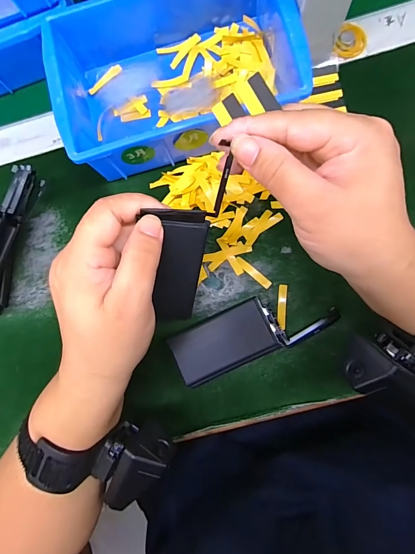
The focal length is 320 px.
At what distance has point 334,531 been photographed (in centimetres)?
21.0

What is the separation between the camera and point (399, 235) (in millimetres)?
161

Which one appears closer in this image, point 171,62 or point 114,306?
point 114,306

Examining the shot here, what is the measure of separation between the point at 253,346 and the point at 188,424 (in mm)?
87

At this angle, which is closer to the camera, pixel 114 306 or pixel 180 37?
pixel 114 306

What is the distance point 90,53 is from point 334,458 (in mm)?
416

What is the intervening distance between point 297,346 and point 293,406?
49mm

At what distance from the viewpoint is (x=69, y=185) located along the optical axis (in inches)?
12.96

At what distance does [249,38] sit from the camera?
297mm

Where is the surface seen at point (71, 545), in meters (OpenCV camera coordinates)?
(-0.099, 0.194, 0.231)

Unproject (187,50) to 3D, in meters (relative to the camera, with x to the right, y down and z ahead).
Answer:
(-0.019, -0.217, 0.307)

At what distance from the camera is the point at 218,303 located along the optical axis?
0.940ft

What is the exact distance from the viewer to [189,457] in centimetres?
33.6

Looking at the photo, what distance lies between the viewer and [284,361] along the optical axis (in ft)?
0.904

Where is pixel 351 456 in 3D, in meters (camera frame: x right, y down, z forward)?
(0.110, 0.136, 0.242)

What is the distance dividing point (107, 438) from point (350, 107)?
331 mm

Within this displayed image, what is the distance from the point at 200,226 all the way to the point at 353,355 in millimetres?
126

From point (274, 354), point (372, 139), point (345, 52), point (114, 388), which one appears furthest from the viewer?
point (345, 52)

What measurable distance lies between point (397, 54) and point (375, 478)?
36.0 centimetres

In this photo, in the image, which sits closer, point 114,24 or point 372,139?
point 372,139

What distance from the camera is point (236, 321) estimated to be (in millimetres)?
276

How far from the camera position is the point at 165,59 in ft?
1.021

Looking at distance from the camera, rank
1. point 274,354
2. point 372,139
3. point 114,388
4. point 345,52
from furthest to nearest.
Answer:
point 345,52, point 274,354, point 114,388, point 372,139
